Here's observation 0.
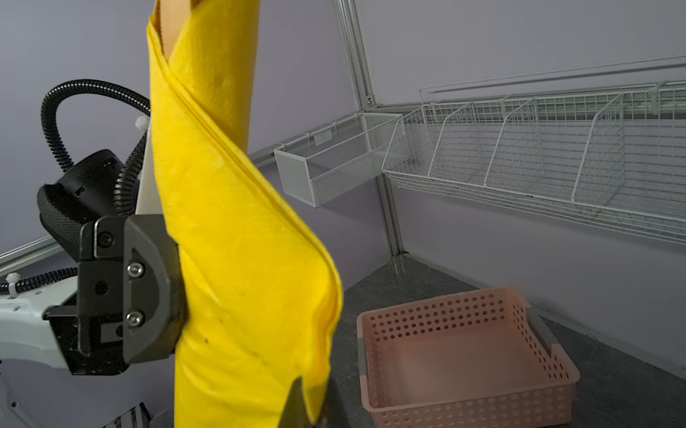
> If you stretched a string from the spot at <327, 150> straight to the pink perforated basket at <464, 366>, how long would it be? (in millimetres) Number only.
507
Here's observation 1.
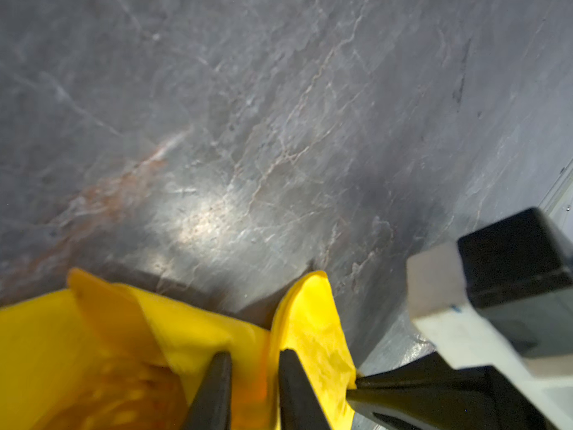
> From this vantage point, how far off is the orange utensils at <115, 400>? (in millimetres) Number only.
73
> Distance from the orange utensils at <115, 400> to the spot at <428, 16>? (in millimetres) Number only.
175
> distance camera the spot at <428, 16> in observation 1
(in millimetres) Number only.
127
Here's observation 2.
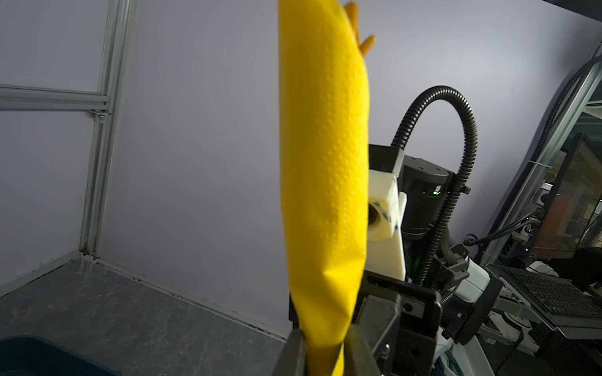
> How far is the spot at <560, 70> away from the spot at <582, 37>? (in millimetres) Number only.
68
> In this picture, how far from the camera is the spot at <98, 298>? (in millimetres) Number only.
664
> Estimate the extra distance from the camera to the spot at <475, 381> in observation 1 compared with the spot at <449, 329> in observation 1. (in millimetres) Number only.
51
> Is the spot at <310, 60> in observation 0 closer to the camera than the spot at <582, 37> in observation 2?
nope
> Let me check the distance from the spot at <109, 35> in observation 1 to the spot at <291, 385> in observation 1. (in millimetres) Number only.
91
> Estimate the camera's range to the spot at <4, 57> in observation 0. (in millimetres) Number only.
522
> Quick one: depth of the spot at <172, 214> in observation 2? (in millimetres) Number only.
759
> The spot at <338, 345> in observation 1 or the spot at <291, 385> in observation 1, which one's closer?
spot at <291, 385> in observation 1
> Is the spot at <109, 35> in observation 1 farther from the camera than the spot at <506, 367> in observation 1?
nope
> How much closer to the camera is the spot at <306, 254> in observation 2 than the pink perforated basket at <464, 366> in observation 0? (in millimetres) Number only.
595
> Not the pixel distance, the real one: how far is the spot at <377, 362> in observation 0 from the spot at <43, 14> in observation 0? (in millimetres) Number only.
825
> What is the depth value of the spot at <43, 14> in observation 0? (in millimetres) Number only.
539
